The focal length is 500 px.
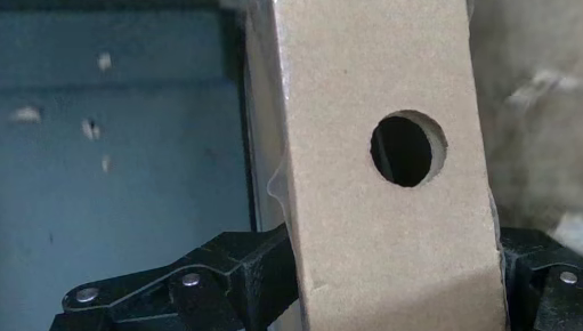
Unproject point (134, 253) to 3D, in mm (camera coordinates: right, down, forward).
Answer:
(-86, 50, 288)

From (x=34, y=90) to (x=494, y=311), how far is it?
0.847 feet

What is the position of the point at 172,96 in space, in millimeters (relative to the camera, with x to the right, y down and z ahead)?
(-65, -38, 291)

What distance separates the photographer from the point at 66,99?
0.285 m

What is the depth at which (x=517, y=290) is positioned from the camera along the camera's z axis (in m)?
0.115

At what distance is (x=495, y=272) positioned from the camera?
11.7 cm

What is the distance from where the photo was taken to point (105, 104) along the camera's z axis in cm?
28.7

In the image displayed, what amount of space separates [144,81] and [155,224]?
0.258ft

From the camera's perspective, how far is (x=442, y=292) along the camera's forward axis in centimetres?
11.6

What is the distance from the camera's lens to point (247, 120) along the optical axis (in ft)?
0.977

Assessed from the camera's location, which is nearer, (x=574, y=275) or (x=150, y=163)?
(x=574, y=275)

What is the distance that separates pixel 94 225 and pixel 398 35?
22.1 centimetres

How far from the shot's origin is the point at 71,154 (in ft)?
0.935

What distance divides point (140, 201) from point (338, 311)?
0.199m

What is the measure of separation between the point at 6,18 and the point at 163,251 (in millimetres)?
141

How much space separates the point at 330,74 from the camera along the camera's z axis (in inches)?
4.67

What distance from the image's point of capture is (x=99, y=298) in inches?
4.21

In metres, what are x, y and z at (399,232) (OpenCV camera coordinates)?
(0.026, 0.016, 0.117)

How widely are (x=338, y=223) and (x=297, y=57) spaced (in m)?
0.040

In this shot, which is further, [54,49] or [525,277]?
[54,49]

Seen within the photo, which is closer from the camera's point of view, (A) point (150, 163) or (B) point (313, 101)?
(B) point (313, 101)
